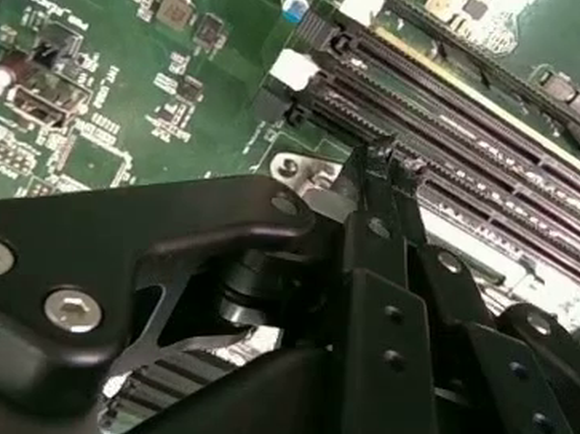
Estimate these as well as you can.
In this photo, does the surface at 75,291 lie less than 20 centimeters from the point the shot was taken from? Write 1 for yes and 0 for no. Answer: 1
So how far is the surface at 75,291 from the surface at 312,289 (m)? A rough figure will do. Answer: roughly 0.05 meters
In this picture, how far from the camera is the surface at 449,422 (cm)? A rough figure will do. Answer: roughly 9 centimeters
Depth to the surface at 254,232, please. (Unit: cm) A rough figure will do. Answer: roughly 11 centimeters
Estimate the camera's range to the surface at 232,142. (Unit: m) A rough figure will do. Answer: roughly 0.17 meters
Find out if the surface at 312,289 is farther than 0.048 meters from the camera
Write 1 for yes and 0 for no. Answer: 1
